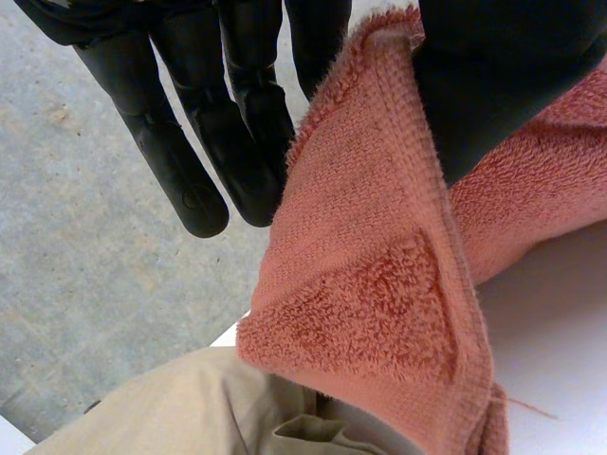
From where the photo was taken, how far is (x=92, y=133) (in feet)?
1.746

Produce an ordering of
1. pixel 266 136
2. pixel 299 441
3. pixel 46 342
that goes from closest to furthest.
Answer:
pixel 266 136 → pixel 299 441 → pixel 46 342

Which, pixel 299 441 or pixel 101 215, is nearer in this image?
pixel 299 441

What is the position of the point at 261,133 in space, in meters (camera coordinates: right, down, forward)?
(-0.016, -0.036, 0.137)

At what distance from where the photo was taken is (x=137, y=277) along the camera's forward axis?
564 millimetres

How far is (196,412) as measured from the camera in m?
0.228

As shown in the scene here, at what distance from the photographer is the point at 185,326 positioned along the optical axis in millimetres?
595

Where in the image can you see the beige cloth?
[191,409]

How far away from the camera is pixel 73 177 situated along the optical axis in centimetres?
52.6

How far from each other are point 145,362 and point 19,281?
0.691 ft

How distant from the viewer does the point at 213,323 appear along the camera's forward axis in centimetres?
61.2

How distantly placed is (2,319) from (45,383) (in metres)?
0.109

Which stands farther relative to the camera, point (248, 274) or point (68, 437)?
point (248, 274)

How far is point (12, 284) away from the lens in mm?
508

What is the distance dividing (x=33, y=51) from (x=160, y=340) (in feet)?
1.464

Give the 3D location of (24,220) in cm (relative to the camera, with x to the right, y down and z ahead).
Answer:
(-38.5, -1.4, 50.6)

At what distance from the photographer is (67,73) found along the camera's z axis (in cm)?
51.6

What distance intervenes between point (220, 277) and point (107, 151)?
0.254 m
